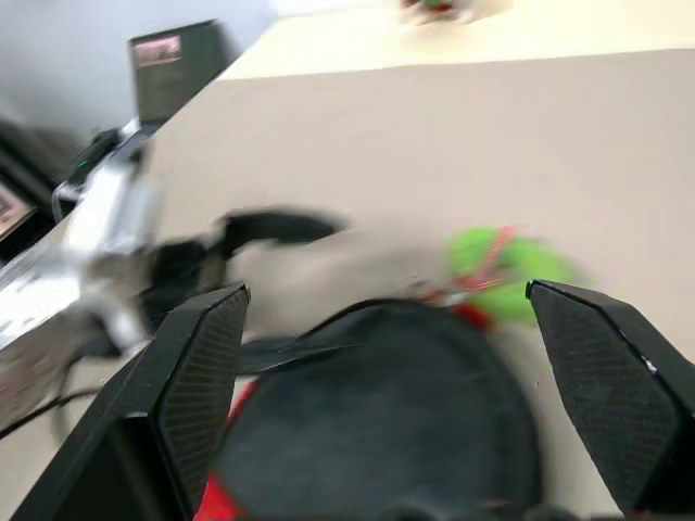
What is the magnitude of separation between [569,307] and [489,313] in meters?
0.17

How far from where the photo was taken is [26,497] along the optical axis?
5.3 centimetres

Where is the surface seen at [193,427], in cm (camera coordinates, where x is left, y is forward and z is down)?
(2.4, 7.0, 2.8)

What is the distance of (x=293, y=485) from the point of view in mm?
227

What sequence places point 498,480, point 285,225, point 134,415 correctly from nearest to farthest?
point 134,415, point 498,480, point 285,225

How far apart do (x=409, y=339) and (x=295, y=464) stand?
0.09m

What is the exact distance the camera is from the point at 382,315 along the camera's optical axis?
272 millimetres

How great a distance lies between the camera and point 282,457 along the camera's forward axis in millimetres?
238

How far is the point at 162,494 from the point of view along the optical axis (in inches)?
2.54

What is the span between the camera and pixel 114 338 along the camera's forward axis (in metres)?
0.22

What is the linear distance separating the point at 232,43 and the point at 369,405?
85.2cm

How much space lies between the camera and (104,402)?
6.1cm

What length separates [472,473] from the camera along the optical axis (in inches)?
7.85

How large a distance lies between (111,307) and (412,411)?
165mm

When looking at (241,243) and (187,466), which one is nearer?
(187,466)

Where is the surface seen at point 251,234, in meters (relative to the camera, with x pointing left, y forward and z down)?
(0.058, 0.274, -0.016)

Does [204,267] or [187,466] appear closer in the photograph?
[187,466]

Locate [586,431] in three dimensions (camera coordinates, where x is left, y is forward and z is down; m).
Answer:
(-0.047, 0.081, 0.033)

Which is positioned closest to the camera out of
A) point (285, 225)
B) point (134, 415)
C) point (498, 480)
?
point (134, 415)

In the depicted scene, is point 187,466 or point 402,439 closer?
point 187,466

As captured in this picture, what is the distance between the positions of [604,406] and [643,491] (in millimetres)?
14

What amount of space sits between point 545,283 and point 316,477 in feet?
0.58

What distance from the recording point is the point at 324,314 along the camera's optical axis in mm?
304
